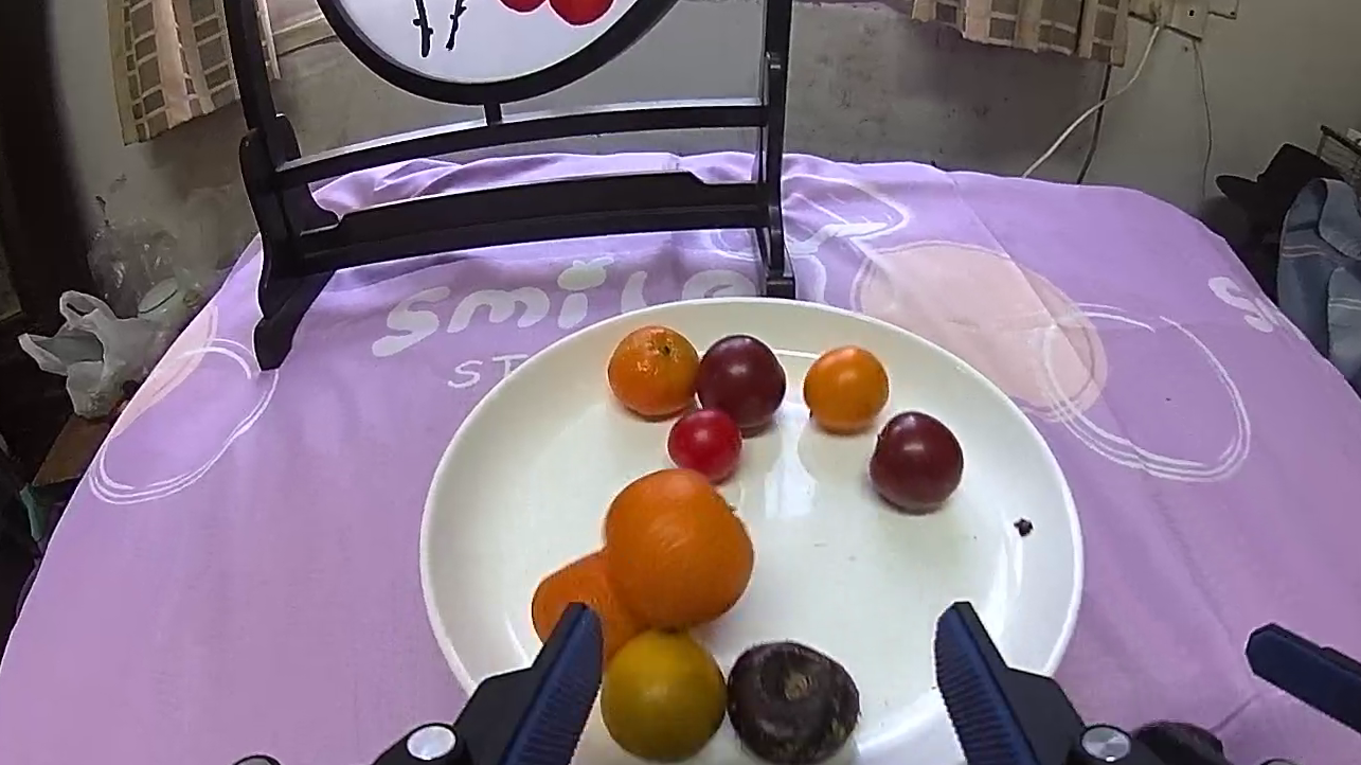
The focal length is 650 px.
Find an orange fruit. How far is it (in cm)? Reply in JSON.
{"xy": [679, 552], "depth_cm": 17.6}
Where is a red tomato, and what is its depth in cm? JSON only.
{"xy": [709, 438], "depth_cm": 26.5}
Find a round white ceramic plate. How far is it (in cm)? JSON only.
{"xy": [849, 576], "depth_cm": 24.9}
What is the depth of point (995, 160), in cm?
100.3
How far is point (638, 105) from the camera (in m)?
0.34
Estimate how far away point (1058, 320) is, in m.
0.37
